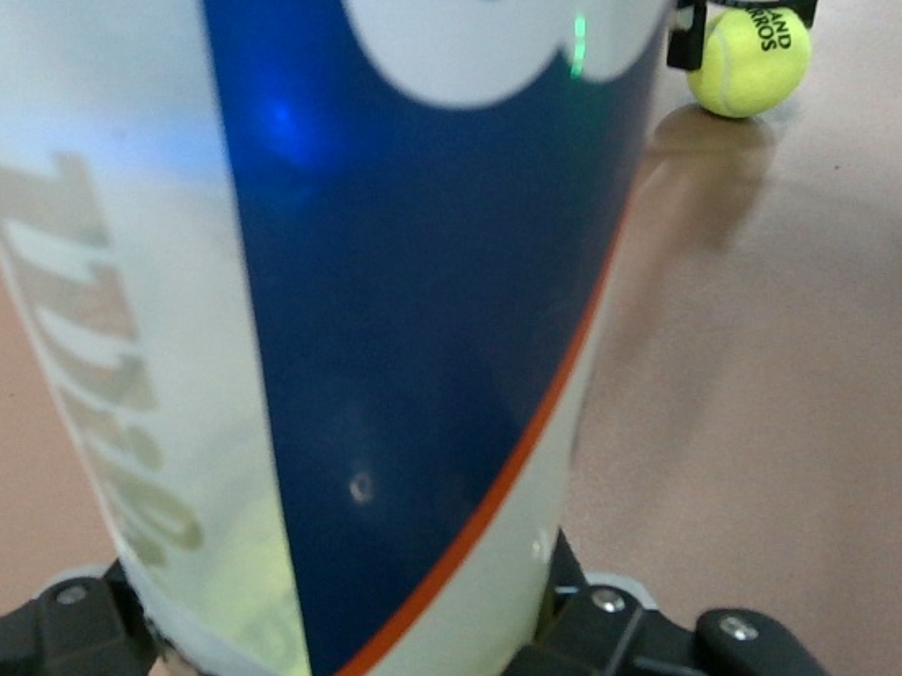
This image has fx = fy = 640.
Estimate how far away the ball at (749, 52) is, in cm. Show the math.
Actual span ~ 6.0 cm
Edges: (749, 10), (749, 116)
Span in pixels = 116 - 10 = 106 px
Distance from the camera = focal length * actual span / span in pixels = 640 * 6.0 / 106 = 36.2 cm
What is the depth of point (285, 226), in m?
0.056
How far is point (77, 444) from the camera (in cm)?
22.2
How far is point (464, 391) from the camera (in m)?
0.069
